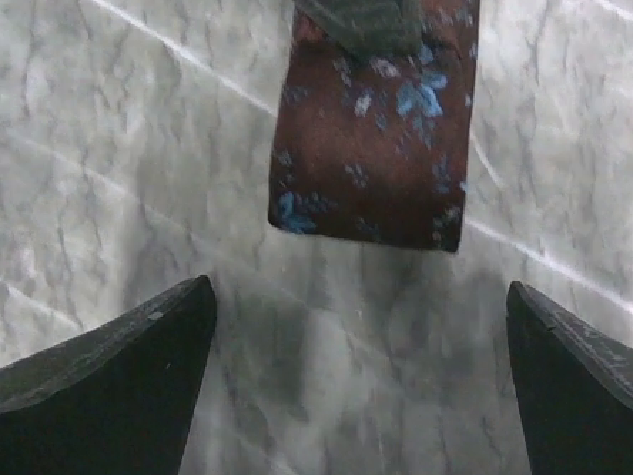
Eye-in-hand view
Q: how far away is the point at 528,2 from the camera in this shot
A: 16.7 cm
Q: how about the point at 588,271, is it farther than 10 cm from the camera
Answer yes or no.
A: yes
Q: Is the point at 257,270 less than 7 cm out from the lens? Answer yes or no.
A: no
